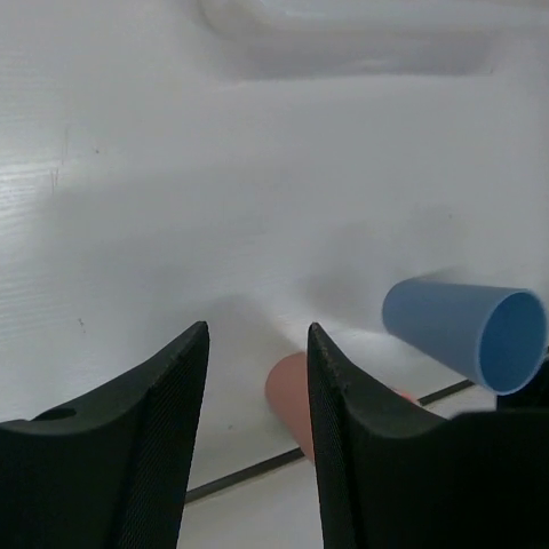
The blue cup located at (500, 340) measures 7.4 centimetres across.
